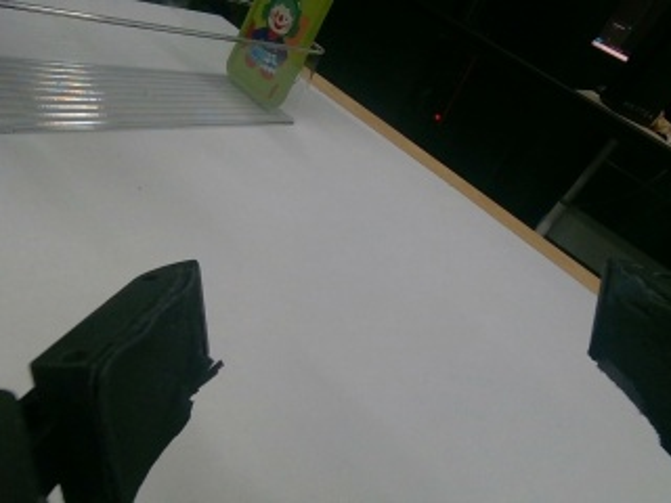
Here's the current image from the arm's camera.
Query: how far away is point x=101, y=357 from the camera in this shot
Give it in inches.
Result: 2.4 in
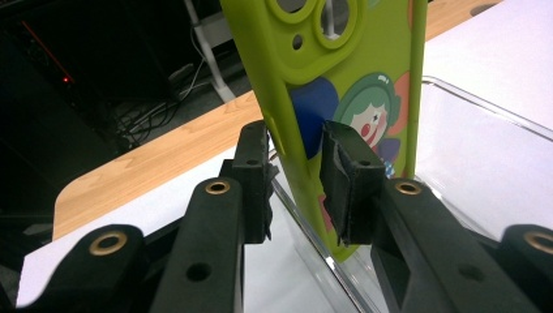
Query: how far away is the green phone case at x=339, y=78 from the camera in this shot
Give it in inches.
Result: 3.8 in
